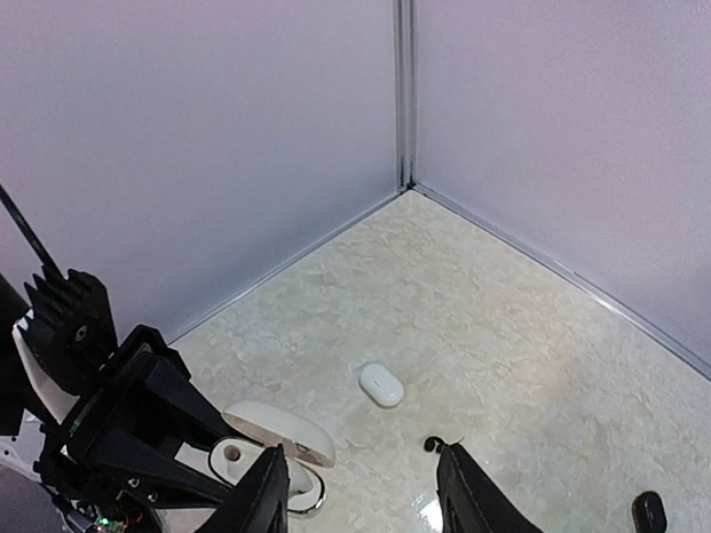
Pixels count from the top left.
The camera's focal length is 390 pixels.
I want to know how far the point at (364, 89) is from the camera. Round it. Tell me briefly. Somewhere near 65 cm.
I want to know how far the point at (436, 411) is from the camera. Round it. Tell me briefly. Somewhere near 48 cm.
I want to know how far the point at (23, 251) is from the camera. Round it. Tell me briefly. Somewhere near 38 cm.
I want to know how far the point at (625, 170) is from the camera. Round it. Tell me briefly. Somewhere near 46 cm.
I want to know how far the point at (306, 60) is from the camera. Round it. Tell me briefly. Somewhere near 54 cm.
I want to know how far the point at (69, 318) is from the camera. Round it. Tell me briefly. Somewhere near 11 cm.
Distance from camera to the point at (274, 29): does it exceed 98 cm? No.
